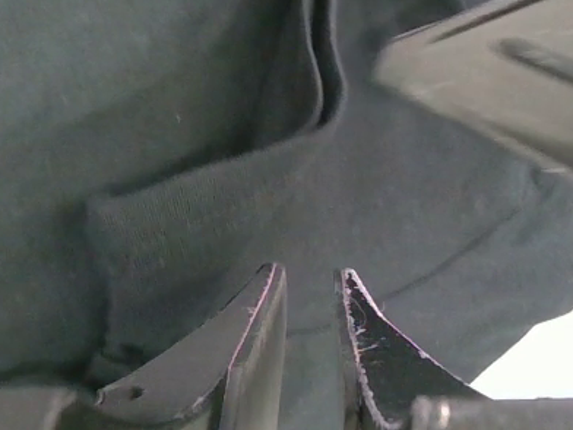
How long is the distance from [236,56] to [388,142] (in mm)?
73

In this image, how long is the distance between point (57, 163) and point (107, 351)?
5.4 centimetres

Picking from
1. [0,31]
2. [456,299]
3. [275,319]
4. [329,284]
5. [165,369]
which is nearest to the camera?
[165,369]

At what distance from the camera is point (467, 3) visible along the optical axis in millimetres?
242

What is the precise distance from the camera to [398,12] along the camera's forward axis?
219mm

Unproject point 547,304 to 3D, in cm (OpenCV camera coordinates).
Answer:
(12.9, 4.5, 27.3)

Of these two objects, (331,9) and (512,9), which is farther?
(331,9)

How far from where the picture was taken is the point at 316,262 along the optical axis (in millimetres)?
211

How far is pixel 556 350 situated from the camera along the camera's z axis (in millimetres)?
312

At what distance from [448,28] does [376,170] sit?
0.09 meters

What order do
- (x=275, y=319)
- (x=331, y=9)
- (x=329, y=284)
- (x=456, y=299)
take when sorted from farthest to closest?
(x=456, y=299) > (x=329, y=284) > (x=331, y=9) > (x=275, y=319)

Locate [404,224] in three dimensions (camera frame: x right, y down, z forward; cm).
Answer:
(4.9, 0.4, 23.4)

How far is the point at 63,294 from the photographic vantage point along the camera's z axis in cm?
16.4

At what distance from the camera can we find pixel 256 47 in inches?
7.38

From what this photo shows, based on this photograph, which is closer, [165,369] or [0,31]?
[165,369]

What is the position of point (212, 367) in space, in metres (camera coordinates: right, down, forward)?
(-0.010, 0.022, 0.085)

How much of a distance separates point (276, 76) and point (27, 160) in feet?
0.26

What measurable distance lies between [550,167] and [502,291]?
149mm

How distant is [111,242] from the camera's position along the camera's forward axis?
5.30 inches

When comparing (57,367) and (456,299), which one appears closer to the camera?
(57,367)

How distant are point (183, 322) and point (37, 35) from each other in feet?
0.29

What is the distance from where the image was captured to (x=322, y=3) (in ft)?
0.60

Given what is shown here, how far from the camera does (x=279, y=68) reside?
0.616ft
